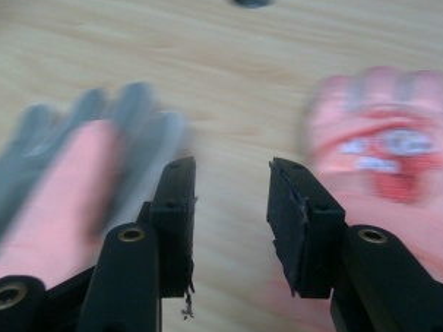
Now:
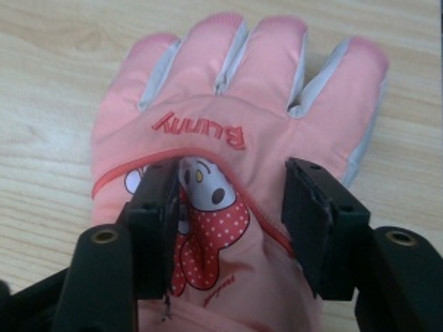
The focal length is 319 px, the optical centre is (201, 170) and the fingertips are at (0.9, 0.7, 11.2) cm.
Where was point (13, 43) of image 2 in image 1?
[233, 76]
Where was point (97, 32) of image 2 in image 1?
[287, 73]
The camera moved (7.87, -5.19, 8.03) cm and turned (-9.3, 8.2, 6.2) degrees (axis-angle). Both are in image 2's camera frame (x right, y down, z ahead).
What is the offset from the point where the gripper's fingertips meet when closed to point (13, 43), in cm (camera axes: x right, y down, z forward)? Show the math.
Match in image 1: (233, 76)
Lens distortion: small
Without the rotation = (233, 76) rotated by (9.3, -8.2, -6.2) degrees = (174, 16)
Disparity in x = 174 - 13 = 161 px
Pixels from centre = 174 - 201 = -27 px
Depth = (focal length · move right - pixels from centre · move ahead) / disparity = (319 · 7.87 - (-27) · 8.03) / 161 = (2510.53 - (-216.81)) / 161 = 2727.34 / 161 = 16.9 cm
Right of the camera ≈ -10.0 cm
Down from the camera ≈ -6.9 cm
Offset = (right, down, depth) - fingertips = (-10.0, -6.9, 16.9) - (0.9, 0.7, 11.2) = (-10.9, -7.6, 5.7) cm
Is that point where the fingertips would close? no
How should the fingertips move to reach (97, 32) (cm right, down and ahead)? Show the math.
Match in image 1: (287, 73)
Lens distortion: small
Without the rotation = (287, 73) rotated by (9.3, -8.2, -6.2) degrees = (229, 10)
Disparity in x = 229 - 97 = 132 px
Pixels from centre = 229 - 201 = 28 px
Depth = (focal length · move right - pixels from centre · move ahead) / disparity = (319 · 7.87 - 28 · 8.03) / 132 = (2510.53 - 224.84) / 132 = 2285.69 / 132 = 17.3 cm
Right of the camera = (x - centre x) · depth / focal length = (97 - 201) · 17.3 / 319 = -5.6 cm
Down from the camera = (y - centre y) · depth / focal length = (32 - 170) · 17.3 / 319 = -7.5 cm
Offset = (right, down, depth) - fingertips = (-5.6, -7.5, 17.3) - (0.9, 0.7, 11.2) = (-6.5, -8.2, 6.1) cm
Is that point where the fingertips would close? no
